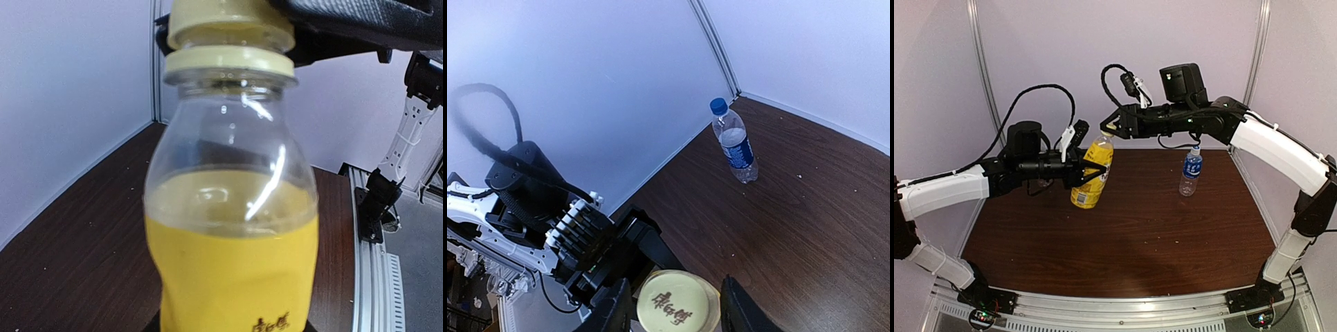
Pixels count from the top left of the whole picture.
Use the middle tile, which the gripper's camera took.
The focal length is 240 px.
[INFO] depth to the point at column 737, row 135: 441 mm
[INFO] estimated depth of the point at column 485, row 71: 401 mm
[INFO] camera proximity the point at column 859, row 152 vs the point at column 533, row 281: the point at column 859, row 152
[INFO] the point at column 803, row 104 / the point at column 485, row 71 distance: 842 mm
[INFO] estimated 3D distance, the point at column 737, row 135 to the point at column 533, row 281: 803 mm
